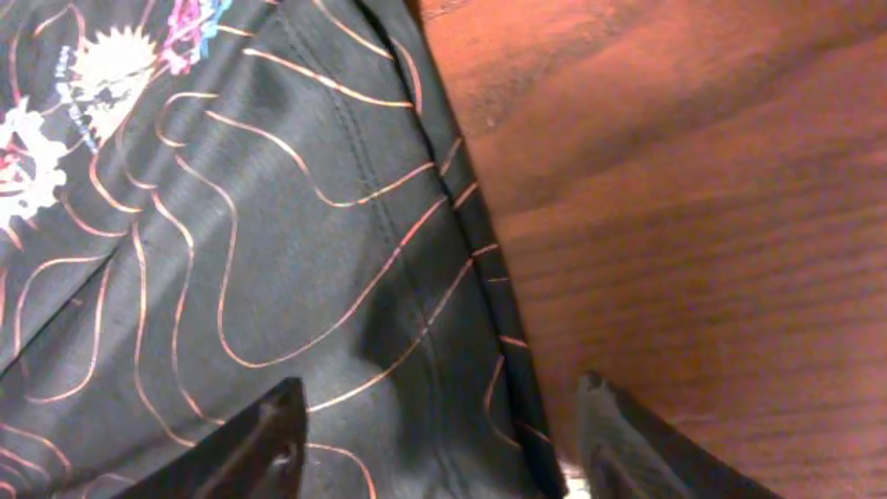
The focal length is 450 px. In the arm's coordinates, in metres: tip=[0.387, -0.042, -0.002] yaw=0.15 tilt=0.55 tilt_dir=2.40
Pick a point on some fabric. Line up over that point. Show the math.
Fabric: at (247, 241)
Where the gripper would land: (456, 395)
Gap right in the picture ≈ -0.062 m
Gap up in the picture ≈ 0.037 m
Picture right, in the arm's axes = (cos(yaw), sin(yaw)) = (cos(0.15), sin(0.15)) = (0.989, 0.149)
Picture up, in the arm's axes = (-sin(yaw), cos(yaw)) = (-0.149, 0.989)
Move = gap right × picture right + gap up × picture up = -0.062 × (0.989, 0.149) + 0.037 × (-0.149, 0.989) = (-0.067, 0.027) m
New position = tip + move = (0.387, -0.042) + (-0.067, 0.027) = (0.320, -0.015) m
Distance to move = √((-0.067)² + 0.027²) = 0.072 m
Lined up before the move (within 0.02 m)? 0.072 ≥ 0.02, so no
